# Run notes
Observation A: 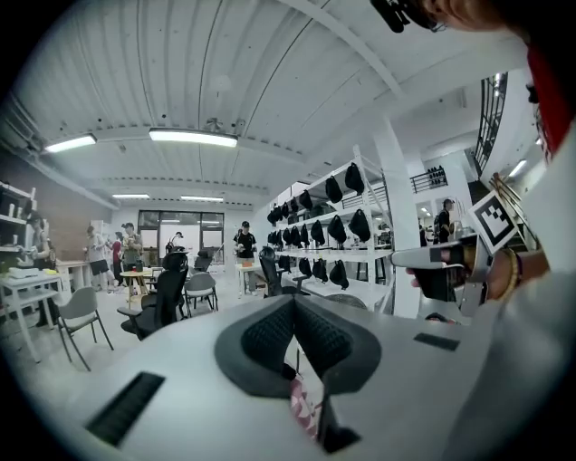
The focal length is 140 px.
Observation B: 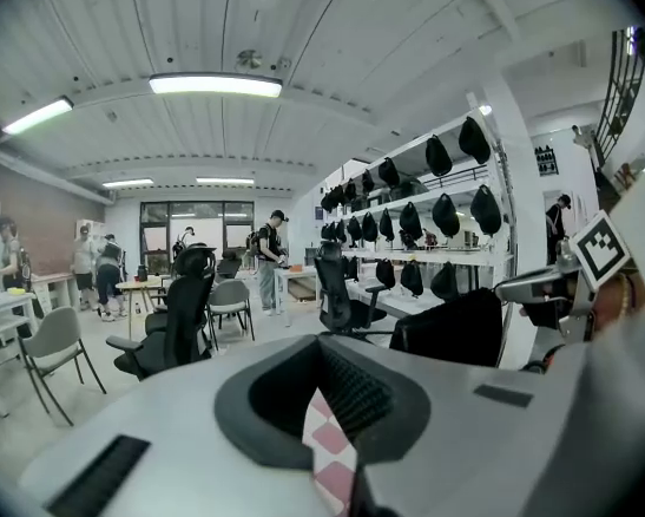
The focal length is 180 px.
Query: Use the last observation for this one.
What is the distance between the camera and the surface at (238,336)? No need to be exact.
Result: ~201 centimeters
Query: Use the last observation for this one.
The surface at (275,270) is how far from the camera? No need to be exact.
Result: ~263 centimeters
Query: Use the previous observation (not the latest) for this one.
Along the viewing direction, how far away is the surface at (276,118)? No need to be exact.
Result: ~161 centimeters
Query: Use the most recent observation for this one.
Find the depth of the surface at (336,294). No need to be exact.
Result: ~159 centimeters
